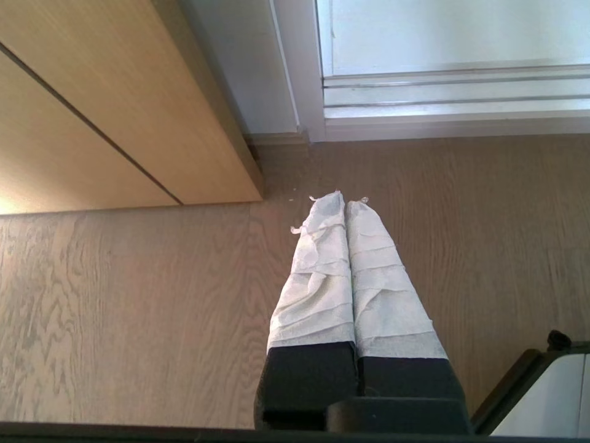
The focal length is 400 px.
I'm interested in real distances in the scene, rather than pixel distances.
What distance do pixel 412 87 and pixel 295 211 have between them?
0.32 meters

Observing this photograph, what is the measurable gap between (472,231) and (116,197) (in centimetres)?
65.9

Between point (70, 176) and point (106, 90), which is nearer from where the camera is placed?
point (106, 90)

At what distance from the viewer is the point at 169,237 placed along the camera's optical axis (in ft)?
2.59

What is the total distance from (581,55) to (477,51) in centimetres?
18.7

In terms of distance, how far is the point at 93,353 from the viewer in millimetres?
739

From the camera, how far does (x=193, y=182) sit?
2.244 feet

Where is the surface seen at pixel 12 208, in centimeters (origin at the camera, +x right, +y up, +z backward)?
(-55.4, 2.4, -79.3)

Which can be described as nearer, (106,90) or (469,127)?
(106,90)

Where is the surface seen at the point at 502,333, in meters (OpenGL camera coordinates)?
(0.355, -0.192, -0.670)

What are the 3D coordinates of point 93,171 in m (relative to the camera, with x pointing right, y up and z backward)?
(-0.317, 0.077, -0.634)

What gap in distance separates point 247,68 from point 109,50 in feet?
0.77

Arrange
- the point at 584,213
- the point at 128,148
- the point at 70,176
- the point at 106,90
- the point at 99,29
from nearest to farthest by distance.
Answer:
the point at 99,29 < the point at 106,90 < the point at 128,148 < the point at 70,176 < the point at 584,213

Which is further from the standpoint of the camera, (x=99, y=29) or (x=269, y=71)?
(x=269, y=71)

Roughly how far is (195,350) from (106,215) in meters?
0.33

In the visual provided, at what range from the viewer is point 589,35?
73.9 centimetres

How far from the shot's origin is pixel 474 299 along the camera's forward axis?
0.69 m

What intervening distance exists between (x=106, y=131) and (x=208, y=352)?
0.41 meters

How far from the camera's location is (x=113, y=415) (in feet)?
2.30

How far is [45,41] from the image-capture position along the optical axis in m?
0.37

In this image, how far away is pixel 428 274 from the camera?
2.339 ft

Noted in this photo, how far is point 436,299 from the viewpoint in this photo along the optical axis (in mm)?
699

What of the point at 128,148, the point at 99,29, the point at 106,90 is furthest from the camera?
the point at 128,148
